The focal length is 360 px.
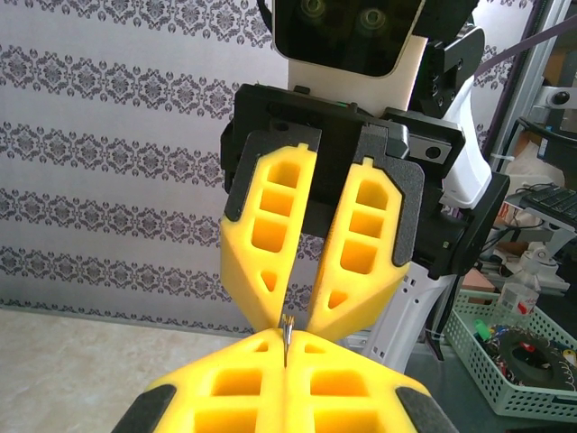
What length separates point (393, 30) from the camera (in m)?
0.11

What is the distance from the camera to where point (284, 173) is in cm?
13.0

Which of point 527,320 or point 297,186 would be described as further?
point 527,320

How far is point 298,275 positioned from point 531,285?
20.56 inches

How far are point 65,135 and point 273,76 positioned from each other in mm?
413

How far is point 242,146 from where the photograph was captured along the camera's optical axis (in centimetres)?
15.9

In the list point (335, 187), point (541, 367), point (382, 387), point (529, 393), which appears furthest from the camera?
point (541, 367)

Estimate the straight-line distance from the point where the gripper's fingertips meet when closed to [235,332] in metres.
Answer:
0.77

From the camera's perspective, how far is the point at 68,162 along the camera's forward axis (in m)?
0.69

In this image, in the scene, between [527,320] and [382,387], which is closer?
[382,387]

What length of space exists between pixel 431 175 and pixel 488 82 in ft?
2.06

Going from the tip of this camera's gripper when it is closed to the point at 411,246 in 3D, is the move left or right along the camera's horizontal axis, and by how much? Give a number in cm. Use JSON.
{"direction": "right", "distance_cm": 4.1}

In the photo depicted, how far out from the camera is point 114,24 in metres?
0.61

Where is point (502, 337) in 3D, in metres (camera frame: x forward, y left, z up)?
(0.749, -0.470, -0.253)

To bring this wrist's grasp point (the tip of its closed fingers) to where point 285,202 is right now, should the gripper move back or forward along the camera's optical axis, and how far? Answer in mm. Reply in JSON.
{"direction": "forward", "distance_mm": 28}

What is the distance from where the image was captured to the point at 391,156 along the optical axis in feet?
0.43

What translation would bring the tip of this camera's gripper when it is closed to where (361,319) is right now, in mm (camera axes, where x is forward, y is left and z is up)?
(21, -25, 2)

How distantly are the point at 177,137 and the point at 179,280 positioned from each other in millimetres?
316

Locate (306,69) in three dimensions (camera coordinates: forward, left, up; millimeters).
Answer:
(144, -10, 61)

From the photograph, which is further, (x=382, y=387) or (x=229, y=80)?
(x=229, y=80)

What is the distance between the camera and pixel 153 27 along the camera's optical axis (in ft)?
2.00

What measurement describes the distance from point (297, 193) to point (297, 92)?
54mm

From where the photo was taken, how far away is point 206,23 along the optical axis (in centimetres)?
60.8

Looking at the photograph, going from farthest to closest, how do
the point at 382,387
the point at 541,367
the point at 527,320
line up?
1. the point at 527,320
2. the point at 541,367
3. the point at 382,387

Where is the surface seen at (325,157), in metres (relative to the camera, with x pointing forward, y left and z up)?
(0.153, -0.018, 0.027)

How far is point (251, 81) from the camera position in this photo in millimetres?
643

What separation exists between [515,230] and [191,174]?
69.1 centimetres
